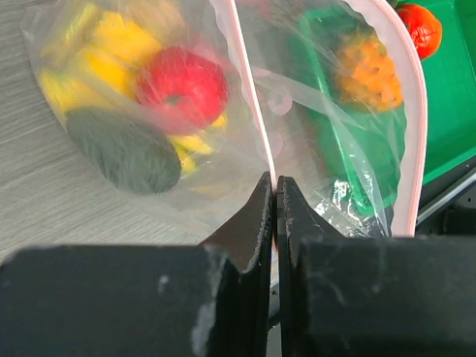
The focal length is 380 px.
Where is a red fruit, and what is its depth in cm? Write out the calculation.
Pixel: (425, 29)
Opposite edges: (412, 3), (435, 51)
Size in pixels = sqrt((435 - 412)^2 + (51 - 3)^2) = 53 px
Actual size: about 7.0 cm
Distance = focal length * actual size / size in pixels = 380 * 7.0 / 53 = 50.2 cm
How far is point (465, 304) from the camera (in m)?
0.031
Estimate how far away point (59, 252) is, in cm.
3.3
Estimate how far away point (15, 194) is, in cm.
33.4
